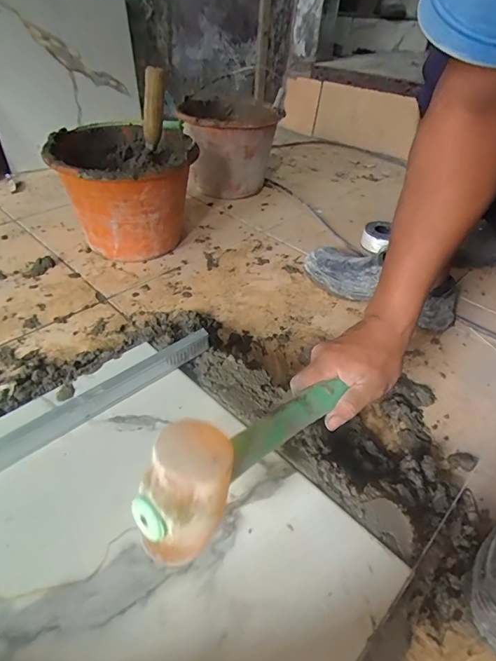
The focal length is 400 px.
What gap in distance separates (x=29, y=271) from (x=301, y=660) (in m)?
0.749

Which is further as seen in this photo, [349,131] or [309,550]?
[349,131]

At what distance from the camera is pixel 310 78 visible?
4.838ft

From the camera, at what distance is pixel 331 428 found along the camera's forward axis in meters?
0.383

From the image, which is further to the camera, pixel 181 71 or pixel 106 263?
pixel 181 71

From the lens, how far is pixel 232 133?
0.941m

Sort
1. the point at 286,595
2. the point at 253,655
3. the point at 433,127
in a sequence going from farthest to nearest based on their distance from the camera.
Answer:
the point at 433,127 > the point at 286,595 > the point at 253,655

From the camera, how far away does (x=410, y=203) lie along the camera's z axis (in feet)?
1.312

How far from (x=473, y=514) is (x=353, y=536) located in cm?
17.3

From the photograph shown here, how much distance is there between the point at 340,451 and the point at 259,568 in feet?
0.552

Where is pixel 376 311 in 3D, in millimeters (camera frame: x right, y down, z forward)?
(132, -19, 415)

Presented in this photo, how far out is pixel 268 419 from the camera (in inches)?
12.83

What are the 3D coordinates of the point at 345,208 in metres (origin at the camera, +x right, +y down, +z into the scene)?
(0.253, -0.318, 1.054)

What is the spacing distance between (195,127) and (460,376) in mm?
754

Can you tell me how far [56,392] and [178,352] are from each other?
149 millimetres

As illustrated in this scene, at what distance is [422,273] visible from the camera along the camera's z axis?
39.2 cm

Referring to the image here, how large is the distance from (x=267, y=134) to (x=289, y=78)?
658mm

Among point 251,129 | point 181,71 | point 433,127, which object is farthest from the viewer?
point 181,71

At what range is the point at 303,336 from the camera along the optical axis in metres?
0.662

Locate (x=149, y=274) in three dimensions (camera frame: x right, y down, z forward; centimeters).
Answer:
(-19.0, -10.8, 77.6)

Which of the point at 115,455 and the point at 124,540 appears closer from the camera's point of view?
the point at 124,540

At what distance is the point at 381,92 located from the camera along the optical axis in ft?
4.393

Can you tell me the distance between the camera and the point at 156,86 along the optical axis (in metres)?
0.702
